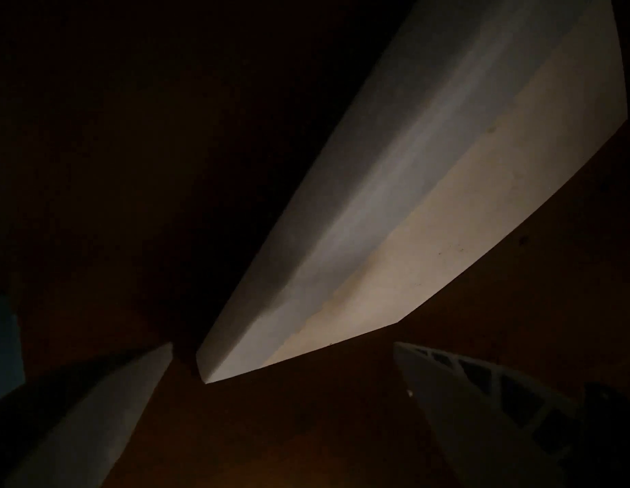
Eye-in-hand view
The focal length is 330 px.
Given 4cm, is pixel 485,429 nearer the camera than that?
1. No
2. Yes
1
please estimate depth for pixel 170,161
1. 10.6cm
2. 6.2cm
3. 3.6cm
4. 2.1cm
1
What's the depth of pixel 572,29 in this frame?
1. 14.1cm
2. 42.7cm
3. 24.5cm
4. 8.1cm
4
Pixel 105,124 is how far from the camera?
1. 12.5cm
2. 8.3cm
2
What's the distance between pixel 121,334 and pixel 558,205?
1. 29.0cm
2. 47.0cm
1
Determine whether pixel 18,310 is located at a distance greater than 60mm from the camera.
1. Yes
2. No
1
